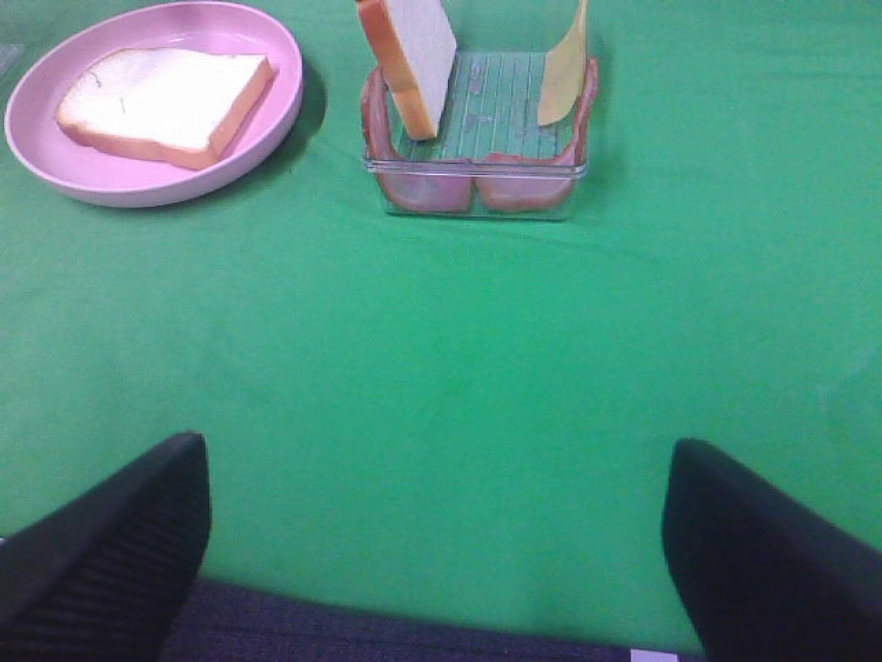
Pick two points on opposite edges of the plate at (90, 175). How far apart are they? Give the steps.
Physical span ~ 20.1 cm
Edge pixels: (9, 142), (302, 69)
Span in the image = sqrt((302 - 9)**2 + (142 - 69)**2) = 302 px
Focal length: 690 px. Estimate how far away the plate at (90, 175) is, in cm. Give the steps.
Depth = focal length * physical span / span in the image = 690 * 20.1 / 302 = 45.9 cm
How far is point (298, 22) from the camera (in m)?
0.57
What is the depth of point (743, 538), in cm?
9.6
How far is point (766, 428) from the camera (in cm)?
34.2
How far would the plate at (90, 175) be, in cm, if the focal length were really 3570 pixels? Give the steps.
Depth = focal length * physical span / span in the image = 3570 * 20.1 / 302 = 237.6 cm
